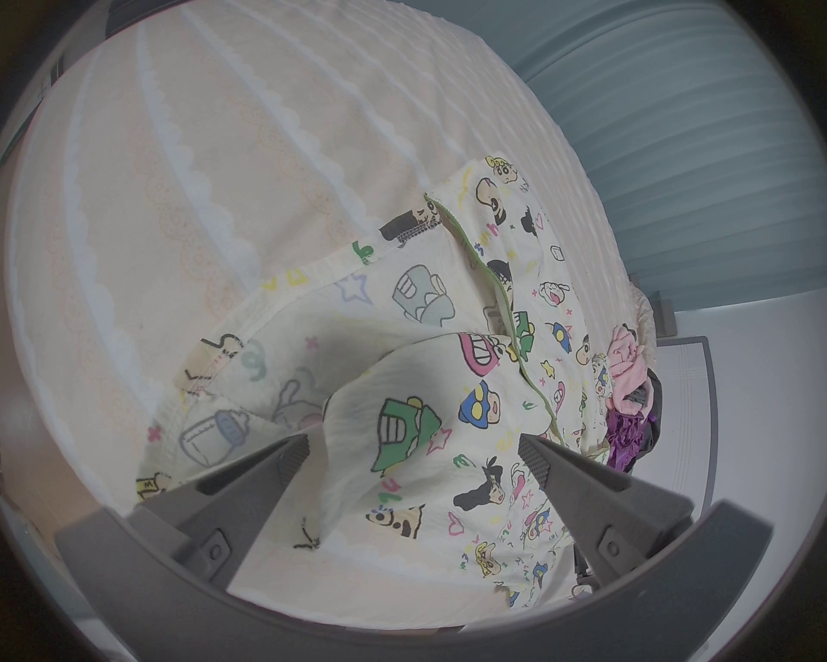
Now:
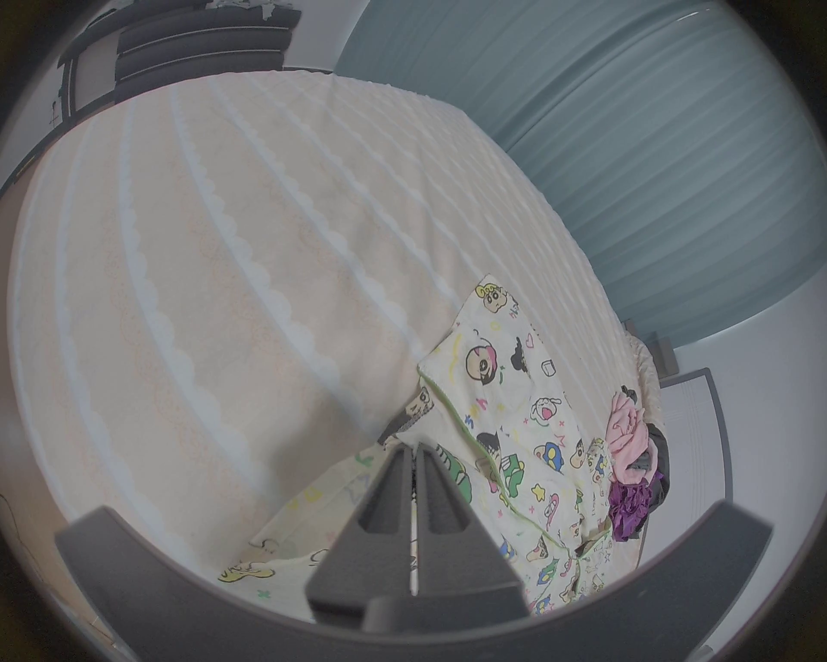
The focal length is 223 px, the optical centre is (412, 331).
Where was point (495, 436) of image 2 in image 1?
[507, 266]
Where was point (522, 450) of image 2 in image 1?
[533, 313]
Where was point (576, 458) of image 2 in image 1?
[582, 353]
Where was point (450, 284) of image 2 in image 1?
[460, 144]
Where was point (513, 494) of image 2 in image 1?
[523, 357]
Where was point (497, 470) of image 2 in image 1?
[509, 313]
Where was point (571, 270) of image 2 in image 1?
[582, 196]
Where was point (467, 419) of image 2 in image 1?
[476, 246]
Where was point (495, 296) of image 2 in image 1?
[505, 171]
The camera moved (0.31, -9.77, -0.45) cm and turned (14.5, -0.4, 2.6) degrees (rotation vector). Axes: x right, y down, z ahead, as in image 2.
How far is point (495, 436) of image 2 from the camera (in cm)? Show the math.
Match in image 1: (507, 266)
Lens distortion: too large to triangulate
Estimated depth ≈ 16.9 cm
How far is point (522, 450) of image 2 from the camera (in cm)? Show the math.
Match in image 1: (533, 313)
Lens distortion: too large to triangulate
Estimated depth ≈ 21.0 cm
